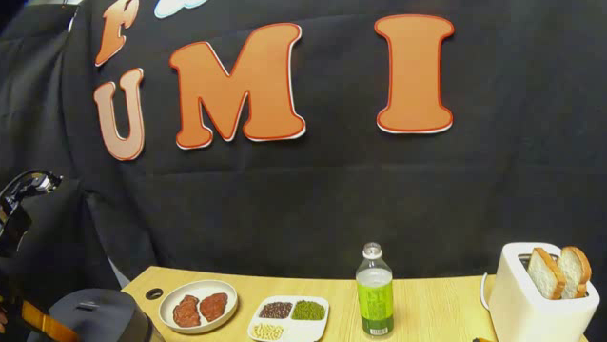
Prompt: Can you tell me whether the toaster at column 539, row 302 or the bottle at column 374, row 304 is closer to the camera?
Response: The toaster

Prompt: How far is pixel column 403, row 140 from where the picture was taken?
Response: 62.9 cm

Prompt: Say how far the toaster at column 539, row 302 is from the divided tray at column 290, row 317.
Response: 47.5 cm

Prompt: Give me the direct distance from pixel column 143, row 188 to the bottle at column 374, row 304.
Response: 76.9 cm

